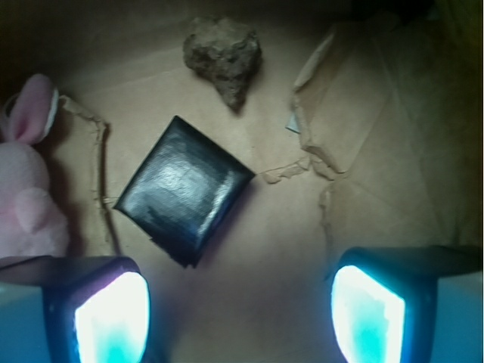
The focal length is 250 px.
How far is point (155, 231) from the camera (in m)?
0.099
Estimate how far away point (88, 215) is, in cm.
11.9
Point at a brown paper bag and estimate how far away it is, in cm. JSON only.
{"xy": [378, 175], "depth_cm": 12.1}
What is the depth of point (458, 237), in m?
0.113
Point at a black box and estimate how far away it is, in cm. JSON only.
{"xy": [184, 190], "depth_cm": 10.0}
